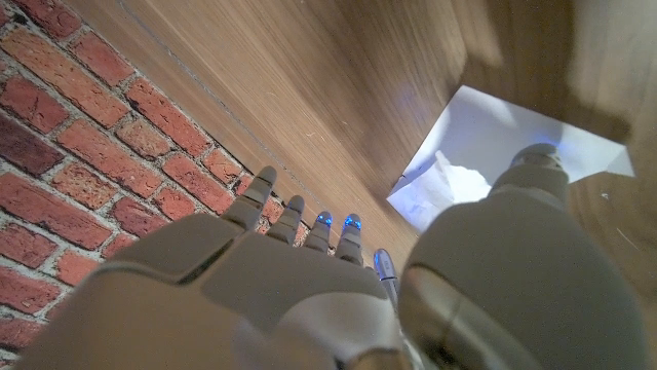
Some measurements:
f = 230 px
What distance separates pixel 371,64 from the camera? Reply in plain English.
The distance from the camera to pixel 371,64 comes out to 14.8 centimetres.

Tell me the distance from the viewpoint to pixel 74,171. Reply in plain English.
The camera is separated from pixel 74,171 by 45.7 centimetres.

How much distance separates the camera from pixel 259,81? Reply in plain English.
The depth of pixel 259,81 is 24.8 centimetres.

How much larger is the depth of pixel 406,89 than that of pixel 497,31? Reply in plain English.
Relative to pixel 497,31, pixel 406,89 is further back by 4.9 centimetres.

